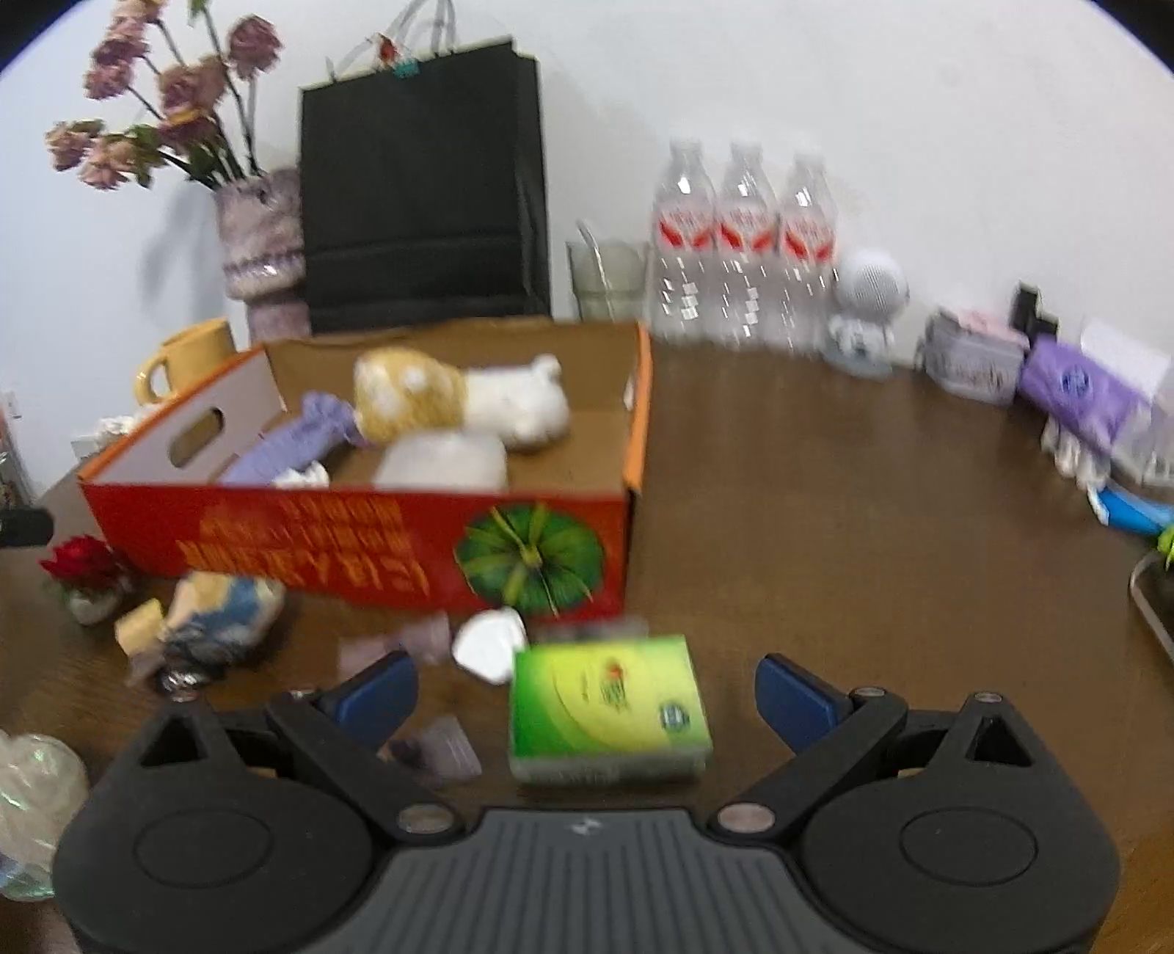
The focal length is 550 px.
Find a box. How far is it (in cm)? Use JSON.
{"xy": [596, 713], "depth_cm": 17.6}
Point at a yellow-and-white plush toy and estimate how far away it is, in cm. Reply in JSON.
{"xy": [405, 389], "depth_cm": 29.7}
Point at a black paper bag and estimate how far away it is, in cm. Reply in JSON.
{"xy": [422, 173], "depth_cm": 42.5}
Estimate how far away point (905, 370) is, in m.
0.533
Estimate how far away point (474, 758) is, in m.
0.180
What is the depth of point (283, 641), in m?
0.225
